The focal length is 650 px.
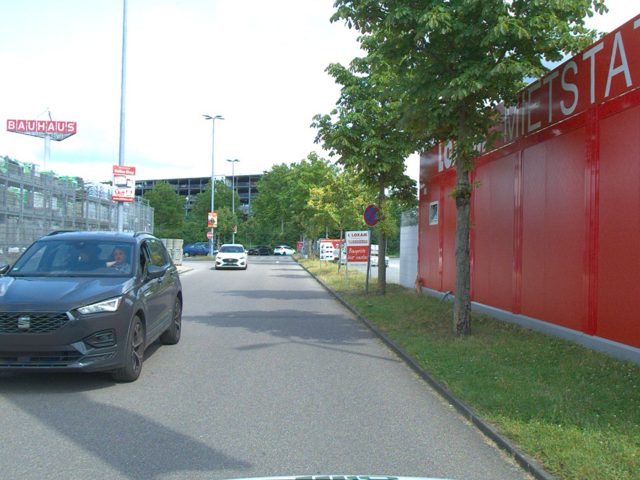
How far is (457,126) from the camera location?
9946 millimetres

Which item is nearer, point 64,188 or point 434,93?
point 434,93

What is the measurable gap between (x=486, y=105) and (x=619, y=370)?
15.1 ft

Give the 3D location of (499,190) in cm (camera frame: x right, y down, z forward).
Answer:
(317, -84, 1146)

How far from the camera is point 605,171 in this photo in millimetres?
7799

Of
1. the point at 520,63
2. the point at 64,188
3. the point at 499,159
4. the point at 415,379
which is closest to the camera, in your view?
the point at 415,379

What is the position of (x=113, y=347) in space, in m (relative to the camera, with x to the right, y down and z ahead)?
(-2.22, 1.10, 6.93)

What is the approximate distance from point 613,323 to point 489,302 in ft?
14.3

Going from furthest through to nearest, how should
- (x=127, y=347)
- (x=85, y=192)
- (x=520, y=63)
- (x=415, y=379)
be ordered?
(x=85, y=192) > (x=520, y=63) > (x=415, y=379) > (x=127, y=347)

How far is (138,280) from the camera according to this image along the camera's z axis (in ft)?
25.5

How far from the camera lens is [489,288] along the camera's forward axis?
11.9 metres

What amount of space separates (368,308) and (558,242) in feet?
19.1

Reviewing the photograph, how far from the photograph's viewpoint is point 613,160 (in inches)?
300

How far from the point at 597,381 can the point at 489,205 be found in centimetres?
610

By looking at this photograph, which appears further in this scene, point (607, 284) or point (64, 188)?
point (64, 188)

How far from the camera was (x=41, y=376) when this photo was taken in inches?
291

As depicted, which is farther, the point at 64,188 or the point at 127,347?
the point at 64,188

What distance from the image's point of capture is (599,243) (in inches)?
311

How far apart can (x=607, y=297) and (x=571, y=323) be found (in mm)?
970

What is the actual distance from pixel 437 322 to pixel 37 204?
828 inches

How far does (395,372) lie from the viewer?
7.92 metres

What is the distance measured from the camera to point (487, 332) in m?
9.59

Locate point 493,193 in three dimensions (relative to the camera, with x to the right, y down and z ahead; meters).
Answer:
(3.16, -0.81, 11.82)
